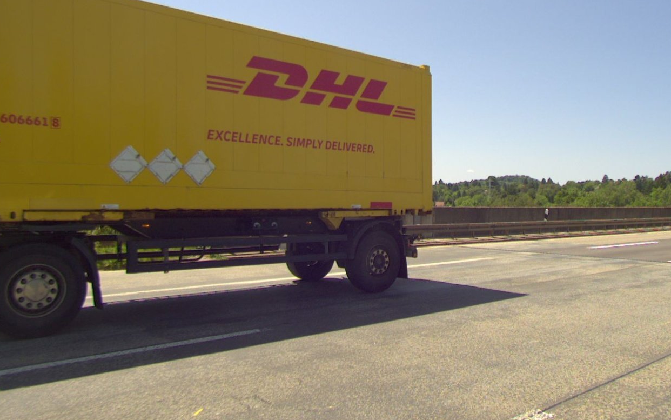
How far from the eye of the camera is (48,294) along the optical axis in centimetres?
645

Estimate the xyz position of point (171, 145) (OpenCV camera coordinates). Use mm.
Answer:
(-2136, -810, 7201)

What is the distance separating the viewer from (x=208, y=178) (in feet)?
24.6

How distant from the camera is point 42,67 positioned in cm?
632

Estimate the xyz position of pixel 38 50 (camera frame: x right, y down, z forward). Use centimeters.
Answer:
(-335, -174, 631)

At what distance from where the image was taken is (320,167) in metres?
8.55

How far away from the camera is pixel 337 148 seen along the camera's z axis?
8768 millimetres

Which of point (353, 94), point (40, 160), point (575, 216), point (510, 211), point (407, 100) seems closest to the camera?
point (40, 160)

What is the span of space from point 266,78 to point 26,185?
340 centimetres

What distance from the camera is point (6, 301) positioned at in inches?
244

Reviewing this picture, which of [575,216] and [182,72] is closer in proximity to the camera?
[182,72]

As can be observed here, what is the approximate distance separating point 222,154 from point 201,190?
562 millimetres

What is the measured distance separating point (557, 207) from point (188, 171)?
2472 cm

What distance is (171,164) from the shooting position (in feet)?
23.6

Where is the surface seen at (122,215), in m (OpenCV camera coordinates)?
(-2.65, 0.07, 6.95)

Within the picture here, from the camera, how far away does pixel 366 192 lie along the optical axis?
9132mm

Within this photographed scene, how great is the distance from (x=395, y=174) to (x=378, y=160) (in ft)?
1.55

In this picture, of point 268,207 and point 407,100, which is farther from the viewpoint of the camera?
point 407,100

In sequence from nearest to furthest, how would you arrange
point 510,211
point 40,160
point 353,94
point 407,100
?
point 40,160 < point 353,94 < point 407,100 < point 510,211

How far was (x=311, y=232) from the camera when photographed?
926 cm

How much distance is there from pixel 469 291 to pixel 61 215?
6.29 metres

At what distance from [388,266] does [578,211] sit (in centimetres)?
2330

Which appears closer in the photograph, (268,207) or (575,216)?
(268,207)
